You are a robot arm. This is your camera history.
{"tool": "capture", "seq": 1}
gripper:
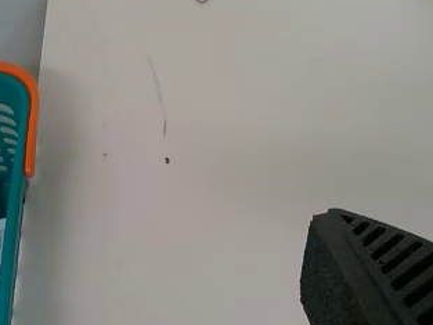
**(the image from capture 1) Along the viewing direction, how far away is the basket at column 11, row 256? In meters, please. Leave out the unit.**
0.378

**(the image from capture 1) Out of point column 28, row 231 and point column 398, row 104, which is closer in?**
point column 28, row 231

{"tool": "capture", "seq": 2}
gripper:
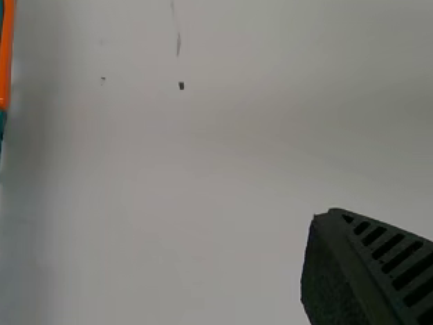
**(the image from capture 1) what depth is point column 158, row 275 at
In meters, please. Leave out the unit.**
0.446

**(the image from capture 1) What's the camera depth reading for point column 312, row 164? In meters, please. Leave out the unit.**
0.517

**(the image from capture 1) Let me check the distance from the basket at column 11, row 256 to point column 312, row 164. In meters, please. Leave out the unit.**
0.282

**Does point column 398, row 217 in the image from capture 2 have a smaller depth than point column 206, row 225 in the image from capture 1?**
yes

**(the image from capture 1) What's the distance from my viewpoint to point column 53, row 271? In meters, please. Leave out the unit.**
0.436

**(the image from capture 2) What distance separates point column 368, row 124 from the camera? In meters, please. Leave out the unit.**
0.405

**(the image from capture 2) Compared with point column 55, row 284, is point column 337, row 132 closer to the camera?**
no

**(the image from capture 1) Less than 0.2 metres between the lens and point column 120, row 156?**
no

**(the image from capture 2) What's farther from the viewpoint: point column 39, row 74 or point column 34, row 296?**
point column 39, row 74

